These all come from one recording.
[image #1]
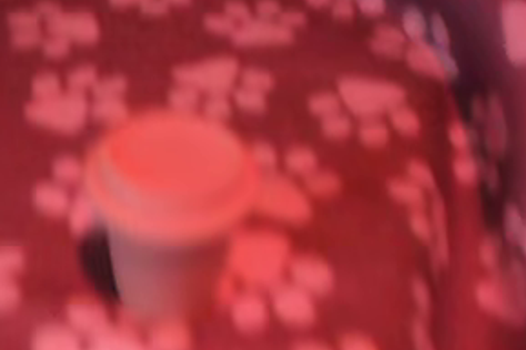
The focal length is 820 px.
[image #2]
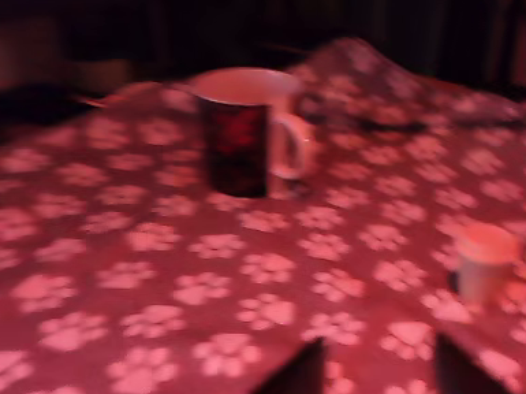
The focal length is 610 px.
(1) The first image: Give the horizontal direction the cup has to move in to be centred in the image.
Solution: right
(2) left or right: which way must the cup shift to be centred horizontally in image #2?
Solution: left
